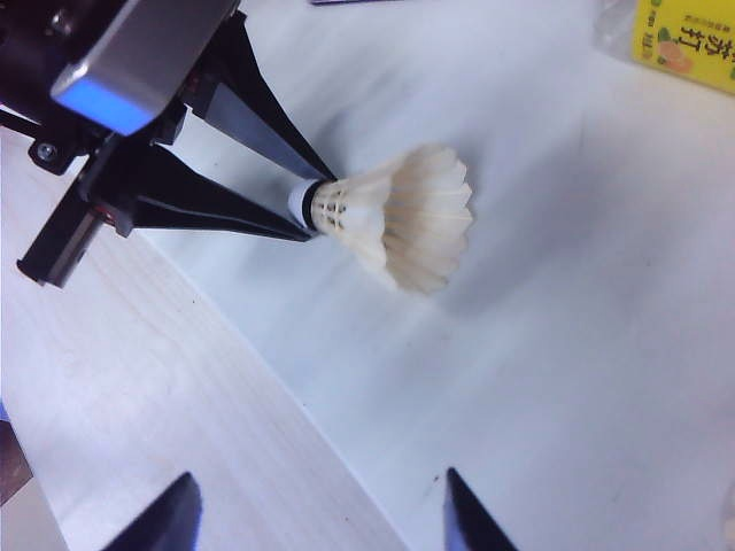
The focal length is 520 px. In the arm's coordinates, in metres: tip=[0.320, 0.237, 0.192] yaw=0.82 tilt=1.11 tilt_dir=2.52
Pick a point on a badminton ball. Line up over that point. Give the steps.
Badminton ball: at (399, 215)
Spot straight below the gripper: (433, 534)
Gap right in the picture ≈ -0.005 m
Gap up in the picture ≈ 0.123 m
Picture right, in the arm's axes = (cos(yaw), sin(yaw)) = (cos(0.82), sin(0.82)) = (0.682, 0.731)
Picture up, in the arm's axes = (-sin(yaw), cos(yaw)) = (-0.731, 0.682)
Move = gap right × picture right + gap up × picture up = -0.005 × (0.682, 0.731) + 0.123 × (-0.731, 0.682) = (-0.093, 0.080) m
Target = tip + move = (0.320, 0.237) + (-0.093, 0.080) = (0.227, 0.317) m
Length of the move = √((-0.093)² + 0.080²) = 0.123 m
Lined up to begin with (within 0.02 m)? 0.123 ≥ 0.02, so no
